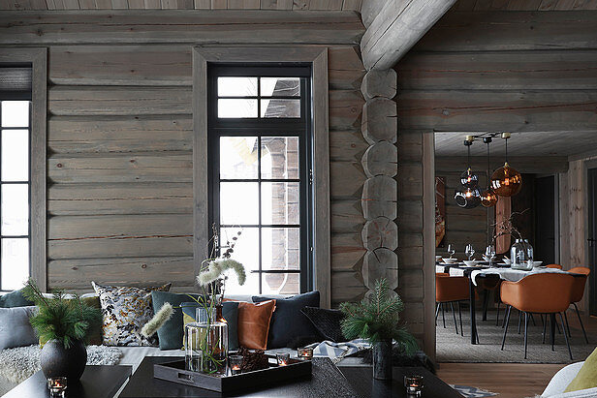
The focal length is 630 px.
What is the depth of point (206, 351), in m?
3.250
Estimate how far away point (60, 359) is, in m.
3.205
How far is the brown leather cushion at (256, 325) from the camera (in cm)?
467.6
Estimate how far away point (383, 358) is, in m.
3.254
